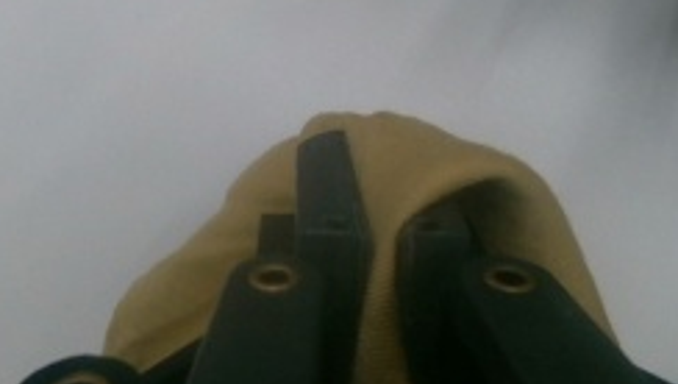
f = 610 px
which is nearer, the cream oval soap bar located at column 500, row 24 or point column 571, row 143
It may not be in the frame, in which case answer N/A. N/A
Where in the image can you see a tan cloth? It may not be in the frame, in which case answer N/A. column 429, row 160
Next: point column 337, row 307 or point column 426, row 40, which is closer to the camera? Point column 337, row 307.
